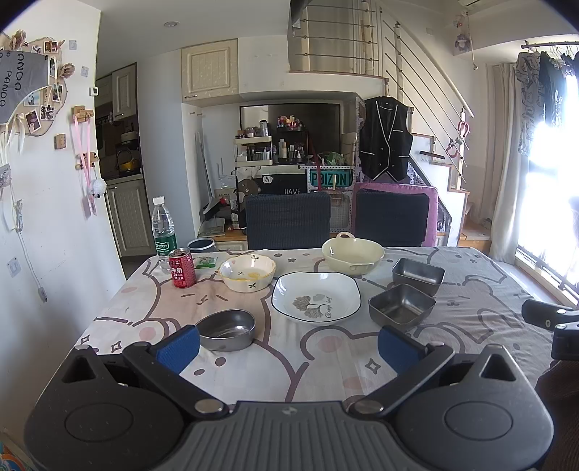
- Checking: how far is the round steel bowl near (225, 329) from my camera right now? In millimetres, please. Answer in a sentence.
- In this image, the depth of the round steel bowl near (225, 329) is roughly 521 mm.
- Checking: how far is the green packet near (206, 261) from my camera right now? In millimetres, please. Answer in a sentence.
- In this image, the depth of the green packet near (206, 261) is roughly 819 mm.
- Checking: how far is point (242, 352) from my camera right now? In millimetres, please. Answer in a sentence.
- In this image, the depth of point (242, 352) is roughly 481 mm.
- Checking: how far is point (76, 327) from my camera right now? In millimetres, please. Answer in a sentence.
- In this image, the depth of point (76, 327) is roughly 885 mm.
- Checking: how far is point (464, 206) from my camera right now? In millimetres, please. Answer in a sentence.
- In this image, the depth of point (464, 206) is roughly 2267 mm.
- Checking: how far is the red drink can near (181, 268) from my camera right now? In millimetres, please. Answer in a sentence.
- In this image, the depth of the red drink can near (181, 268) is roughly 664 mm.
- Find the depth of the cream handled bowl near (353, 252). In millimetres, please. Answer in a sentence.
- Along the camera's viewing axis, the cream handled bowl near (353, 252) is 808 mm out.
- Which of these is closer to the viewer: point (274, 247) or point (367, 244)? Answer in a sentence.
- Between point (274, 247) and point (367, 244), the one closer to the camera is point (367, 244).
